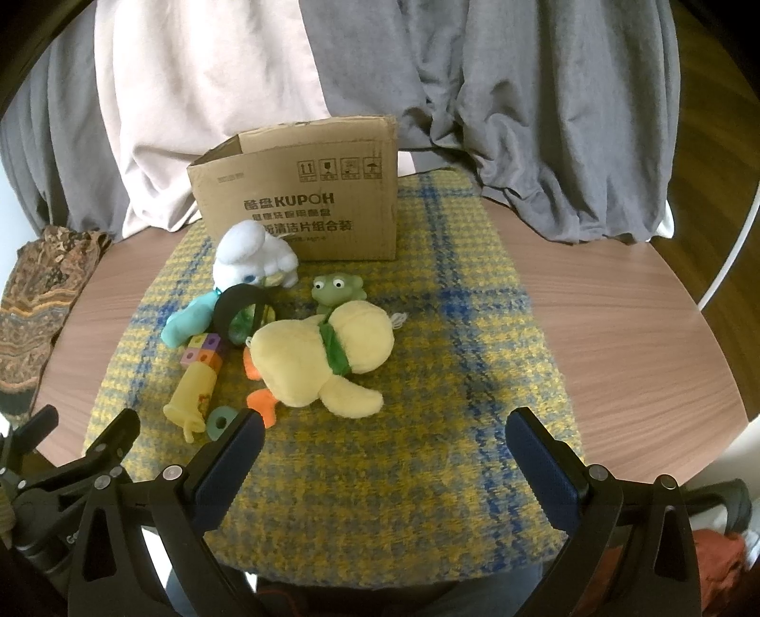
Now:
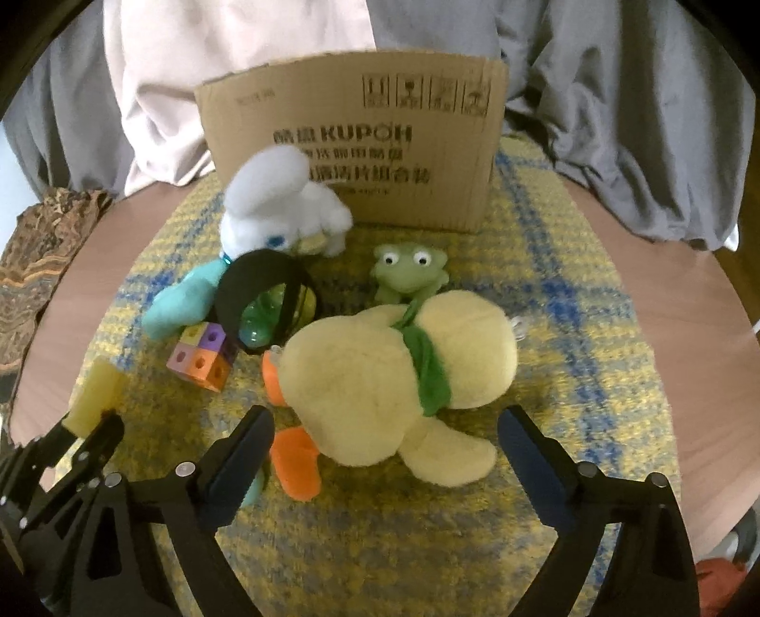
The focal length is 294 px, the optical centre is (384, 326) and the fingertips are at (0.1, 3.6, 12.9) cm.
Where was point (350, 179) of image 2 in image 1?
[298, 231]
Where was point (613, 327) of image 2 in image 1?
[503, 318]
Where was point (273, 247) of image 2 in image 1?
[248, 283]
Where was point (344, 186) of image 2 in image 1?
[294, 237]
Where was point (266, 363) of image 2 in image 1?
[245, 354]
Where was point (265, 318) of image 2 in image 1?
[244, 324]
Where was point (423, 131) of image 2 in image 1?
[341, 195]
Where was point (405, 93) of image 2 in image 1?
[325, 171]
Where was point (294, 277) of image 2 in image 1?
[261, 300]
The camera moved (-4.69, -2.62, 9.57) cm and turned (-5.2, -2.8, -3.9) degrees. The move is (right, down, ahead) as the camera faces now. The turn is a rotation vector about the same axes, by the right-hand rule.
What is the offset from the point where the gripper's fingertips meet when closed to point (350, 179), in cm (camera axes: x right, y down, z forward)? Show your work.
In image 1: (298, 231)
Lens distortion: too large to triangulate
Estimated depth ≈ 20.8 cm
Right of the camera ≈ -2.7 cm
Down from the camera ≈ -11.5 cm
Offset = (right, down, depth) - fingertips = (-2.7, -11.5, 20.8) - (0.1, 3.6, 12.9) = (-2.8, -15.1, 7.9) cm
Between the fingers? no
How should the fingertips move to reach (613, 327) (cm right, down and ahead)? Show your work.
In image 1: (503, 318)
Lens distortion: too large to triangulate
Estimated depth ≈ 18.3 cm
Right of the camera ≈ 18.4 cm
Down from the camera ≈ 0.1 cm
Offset = (right, down, depth) - fingertips = (18.4, 0.1, 18.3) - (0.1, 3.6, 12.9) = (18.3, -3.5, 5.4) cm
Between the fingers? no
